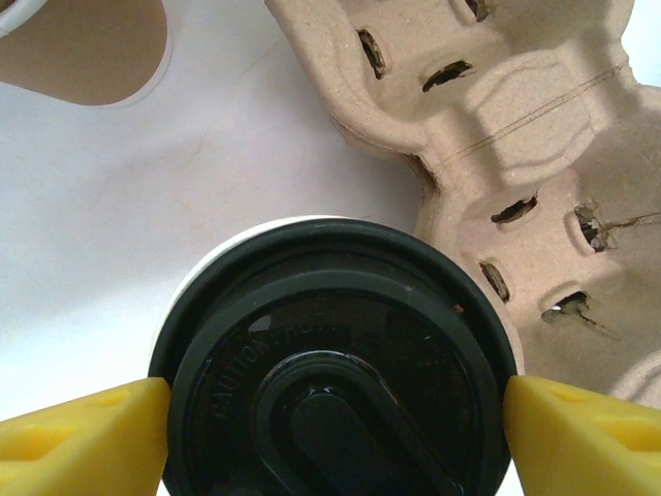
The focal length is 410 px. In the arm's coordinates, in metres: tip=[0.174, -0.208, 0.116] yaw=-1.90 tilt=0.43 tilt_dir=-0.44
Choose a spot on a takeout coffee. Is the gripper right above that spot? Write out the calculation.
Takeout coffee: pixel (331, 362)
Where the gripper would land: (337, 398)
Gap right in the image ≈ -0.002 m
Gap up in the image ≈ 0.012 m
Image right, in the arm's axes = (cos(yaw), sin(yaw)) = (cos(-1.90), sin(-1.90)) = (-0.323, -0.946)
Image up, in the arm's axes = (-sin(yaw), cos(yaw)) = (0.946, -0.323)
Move = gap right × image right + gap up × image up = -0.002 × (-0.323, -0.946) + 0.012 × (0.946, -0.323) = (0.012, -0.002) m
Goal = tip + move = (0.174, -0.208) + (0.012, -0.002) = (0.186, -0.210) m
Distance to move = √(0.012² + (-0.002)²) = 0.012 m
Lined up (within 0.02 m)? 0.012 < 0.02, so yes
